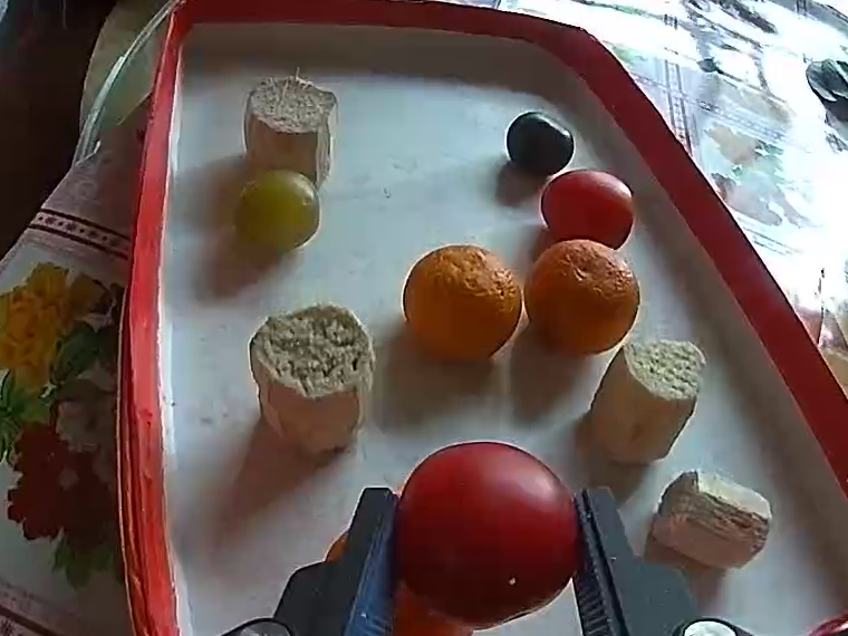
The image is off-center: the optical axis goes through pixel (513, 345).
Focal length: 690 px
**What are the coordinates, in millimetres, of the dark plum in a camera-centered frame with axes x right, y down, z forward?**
(22, -75, 266)

